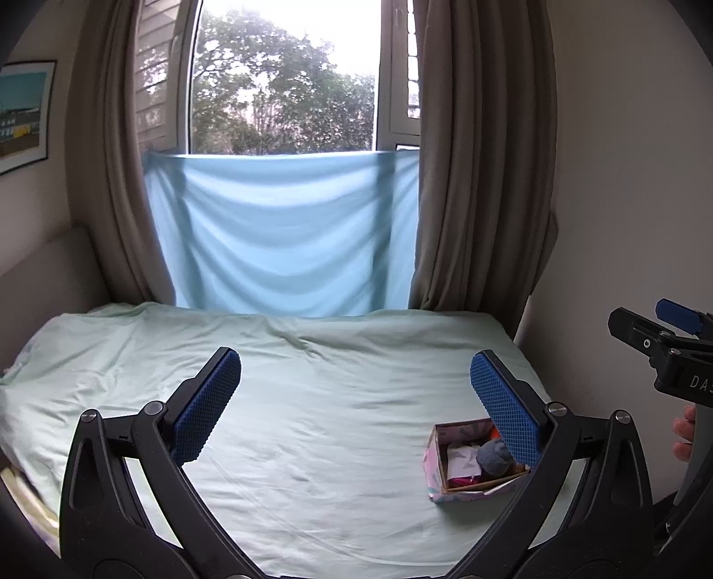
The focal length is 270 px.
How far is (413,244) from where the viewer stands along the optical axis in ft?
3.847

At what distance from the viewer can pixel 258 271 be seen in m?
1.182

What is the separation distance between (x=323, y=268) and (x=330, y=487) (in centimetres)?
88.5

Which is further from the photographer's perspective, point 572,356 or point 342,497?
point 572,356

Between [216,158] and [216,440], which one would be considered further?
[216,158]

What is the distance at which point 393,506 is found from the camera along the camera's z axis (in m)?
0.425

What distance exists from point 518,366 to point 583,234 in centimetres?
51.2

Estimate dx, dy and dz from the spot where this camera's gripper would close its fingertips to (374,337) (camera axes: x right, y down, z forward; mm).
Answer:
(59, 170, 784)

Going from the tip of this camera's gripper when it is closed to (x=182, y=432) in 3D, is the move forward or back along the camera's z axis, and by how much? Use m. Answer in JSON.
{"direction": "back", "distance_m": 0.068}

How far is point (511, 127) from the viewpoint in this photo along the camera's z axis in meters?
0.811

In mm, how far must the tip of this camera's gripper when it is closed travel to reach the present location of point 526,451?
90

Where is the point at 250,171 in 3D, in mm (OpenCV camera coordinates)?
(-433, -429, 1003)

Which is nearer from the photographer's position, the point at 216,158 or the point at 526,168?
the point at 526,168

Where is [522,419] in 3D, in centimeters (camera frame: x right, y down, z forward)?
(5.5, 4.8, 7.0)

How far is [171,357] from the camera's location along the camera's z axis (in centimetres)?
75.8

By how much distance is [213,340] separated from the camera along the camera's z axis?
872mm

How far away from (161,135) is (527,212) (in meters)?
1.624

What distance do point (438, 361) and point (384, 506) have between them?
1.663 ft

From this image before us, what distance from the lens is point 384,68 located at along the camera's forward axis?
35.13 inches

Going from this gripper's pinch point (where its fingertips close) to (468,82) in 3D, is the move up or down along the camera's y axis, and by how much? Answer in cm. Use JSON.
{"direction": "up", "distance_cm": 68.4}

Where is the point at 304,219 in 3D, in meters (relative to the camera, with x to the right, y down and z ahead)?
(-0.218, -0.235, 1.104)

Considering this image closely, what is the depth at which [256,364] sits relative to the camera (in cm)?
80.2

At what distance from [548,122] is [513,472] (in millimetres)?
1158

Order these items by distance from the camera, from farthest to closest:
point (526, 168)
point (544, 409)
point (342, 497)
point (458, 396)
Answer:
point (526, 168)
point (458, 396)
point (342, 497)
point (544, 409)

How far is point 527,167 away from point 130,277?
5.689 ft

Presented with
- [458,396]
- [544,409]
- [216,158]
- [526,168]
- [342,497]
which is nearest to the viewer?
[544,409]

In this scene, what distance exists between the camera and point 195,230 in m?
1.088
